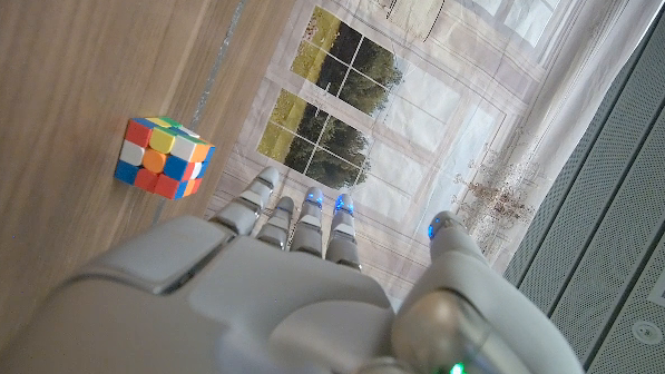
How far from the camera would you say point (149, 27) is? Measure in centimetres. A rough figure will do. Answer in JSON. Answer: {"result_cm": 20}
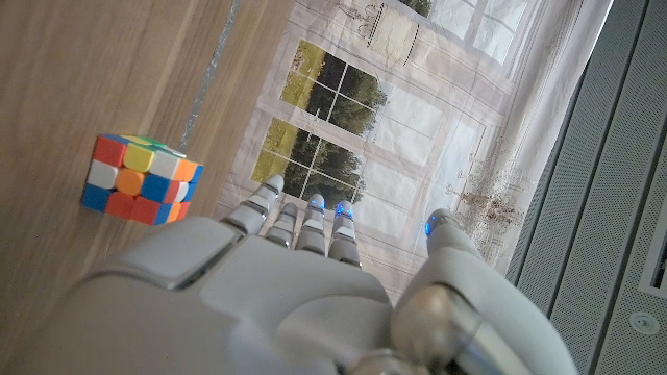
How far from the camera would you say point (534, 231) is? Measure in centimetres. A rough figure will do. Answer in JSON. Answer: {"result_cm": 138}
